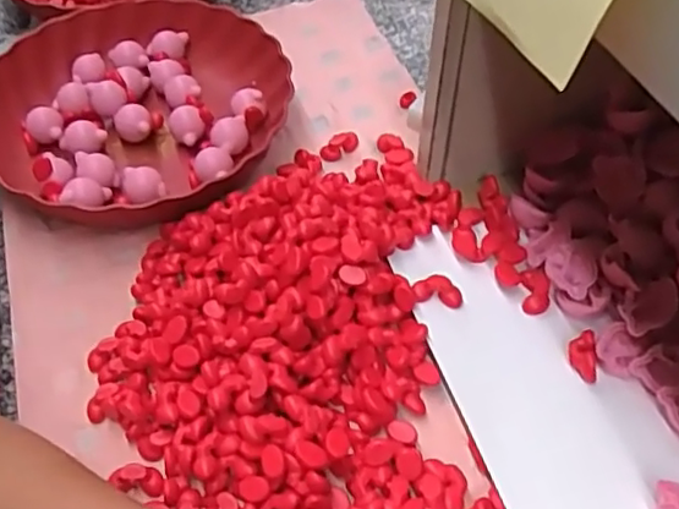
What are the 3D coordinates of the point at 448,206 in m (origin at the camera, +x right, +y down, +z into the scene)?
(0.072, -0.032, 0.486)

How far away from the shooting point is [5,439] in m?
0.349

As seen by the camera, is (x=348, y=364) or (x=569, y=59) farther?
(x=348, y=364)

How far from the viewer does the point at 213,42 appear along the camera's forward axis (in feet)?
2.037

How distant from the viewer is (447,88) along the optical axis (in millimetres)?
442

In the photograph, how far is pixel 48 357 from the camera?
17.21 inches

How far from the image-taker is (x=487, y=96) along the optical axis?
0.452 metres

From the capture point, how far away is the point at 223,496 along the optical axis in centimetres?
37.4

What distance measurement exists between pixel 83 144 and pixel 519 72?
321 mm

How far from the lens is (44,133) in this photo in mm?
551

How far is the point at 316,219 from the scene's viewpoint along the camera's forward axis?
1.446 ft

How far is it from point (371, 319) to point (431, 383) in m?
0.052

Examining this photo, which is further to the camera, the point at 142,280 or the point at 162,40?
the point at 162,40

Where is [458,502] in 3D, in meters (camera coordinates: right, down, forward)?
(0.062, 0.132, 0.378)

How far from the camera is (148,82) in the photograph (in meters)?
0.599

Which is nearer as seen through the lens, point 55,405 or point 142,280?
point 55,405

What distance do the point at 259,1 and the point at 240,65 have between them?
12.3 centimetres

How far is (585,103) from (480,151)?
70mm

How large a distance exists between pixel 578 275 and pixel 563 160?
0.081m

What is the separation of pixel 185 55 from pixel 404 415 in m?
0.388

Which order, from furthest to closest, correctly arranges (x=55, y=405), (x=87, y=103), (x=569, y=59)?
(x=87, y=103) > (x=55, y=405) > (x=569, y=59)

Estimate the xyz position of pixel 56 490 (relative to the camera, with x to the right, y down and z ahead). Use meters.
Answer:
(-0.140, 0.117, 0.335)

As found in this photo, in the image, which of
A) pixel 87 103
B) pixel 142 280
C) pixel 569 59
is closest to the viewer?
pixel 569 59
